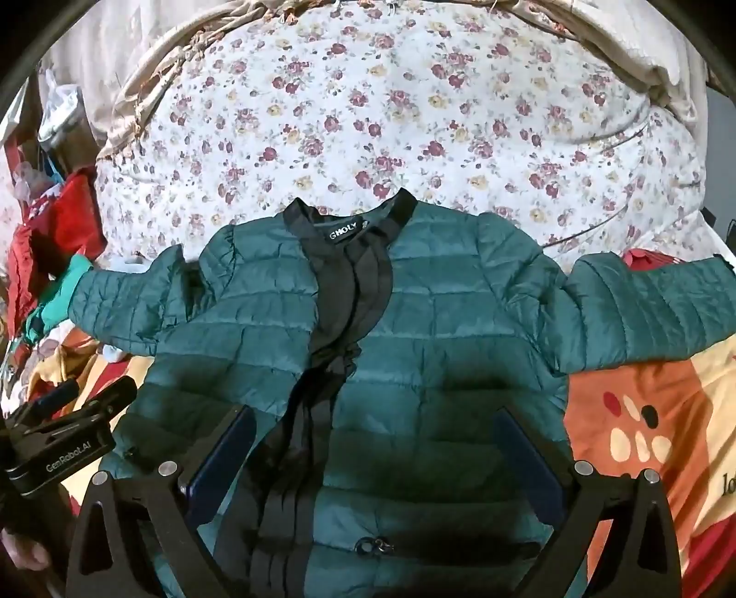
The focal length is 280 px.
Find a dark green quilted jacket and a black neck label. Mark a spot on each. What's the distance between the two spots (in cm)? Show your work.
Dark green quilted jacket: at (374, 339), depth ≈ 26.4 cm
Black neck label: at (353, 225), depth ≈ 33.3 cm
Gap across the image ≈ 13.8 cm
Depth gap = 33.3 − 26.4 = 6.9 cm
Straight-line distance = √(gap across the image² + depth gap²) = √(13.8² + 6.9²) = 15.4 cm
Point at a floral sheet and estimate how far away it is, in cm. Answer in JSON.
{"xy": [474, 108], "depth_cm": 30.8}
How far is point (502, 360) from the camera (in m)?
0.223
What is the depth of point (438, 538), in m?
0.140
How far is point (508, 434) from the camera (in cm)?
9.0
